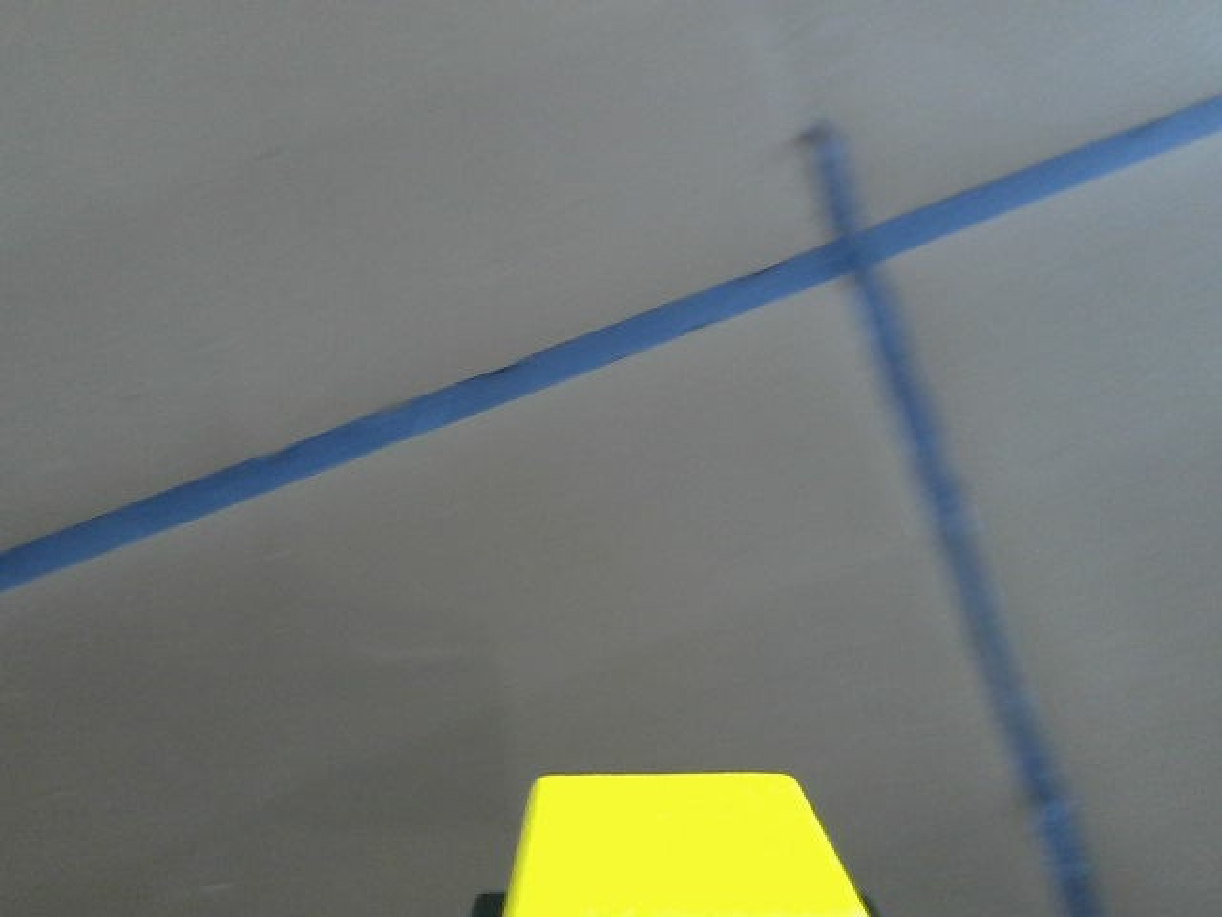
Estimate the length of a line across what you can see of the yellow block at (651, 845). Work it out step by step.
True size ≈ 4.9 cm
Opposite edges: (520, 845), (829, 845)
Size in pixels = 829 − 520 = 309 px
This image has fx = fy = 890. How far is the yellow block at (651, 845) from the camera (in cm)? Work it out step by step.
Depth = focal length × true size ÷ size in pixels = 890 × 4.9 ÷ 309 = 14.1 cm
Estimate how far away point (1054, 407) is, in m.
0.284
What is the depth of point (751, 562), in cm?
27.3
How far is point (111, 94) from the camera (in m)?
0.258
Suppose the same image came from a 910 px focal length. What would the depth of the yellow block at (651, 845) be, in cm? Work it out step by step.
Depth = focal length × true size ÷ size in pixels = 910 × 4.9 ÷ 309 = 14.4 cm
